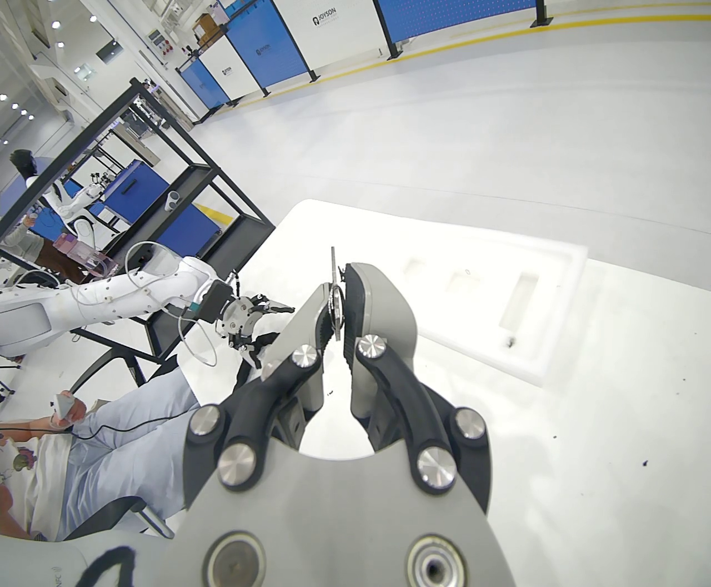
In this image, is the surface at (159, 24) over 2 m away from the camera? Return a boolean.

True

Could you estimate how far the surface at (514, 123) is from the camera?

The depth is 1.39 m.

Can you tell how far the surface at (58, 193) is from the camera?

About 2.21 m from the camera.

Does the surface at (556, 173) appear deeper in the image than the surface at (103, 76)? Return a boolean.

False

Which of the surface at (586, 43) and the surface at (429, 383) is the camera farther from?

The surface at (586, 43) sits farther back.

